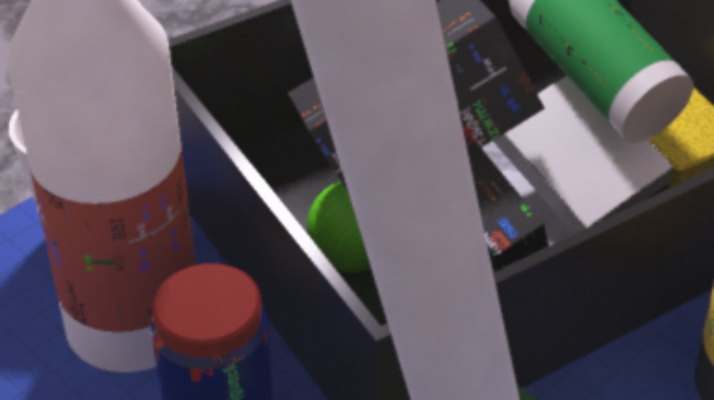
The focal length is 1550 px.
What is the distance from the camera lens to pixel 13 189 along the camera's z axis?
2.409 metres

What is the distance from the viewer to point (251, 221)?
0.995 metres

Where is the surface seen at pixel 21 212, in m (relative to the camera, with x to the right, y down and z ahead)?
(-0.235, 0.008, 1.119)

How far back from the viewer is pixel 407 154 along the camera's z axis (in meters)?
0.552

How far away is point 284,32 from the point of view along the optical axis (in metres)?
1.107

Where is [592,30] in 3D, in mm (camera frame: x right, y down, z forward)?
(159, -115, 1036)

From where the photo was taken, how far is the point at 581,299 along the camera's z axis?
3.182 feet

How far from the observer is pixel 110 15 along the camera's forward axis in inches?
33.22

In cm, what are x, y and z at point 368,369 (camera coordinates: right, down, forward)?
(0.7, 9.9, 90.7)

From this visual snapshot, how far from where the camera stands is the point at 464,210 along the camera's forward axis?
588mm

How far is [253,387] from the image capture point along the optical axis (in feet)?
2.909

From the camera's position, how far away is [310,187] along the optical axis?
1.128 meters
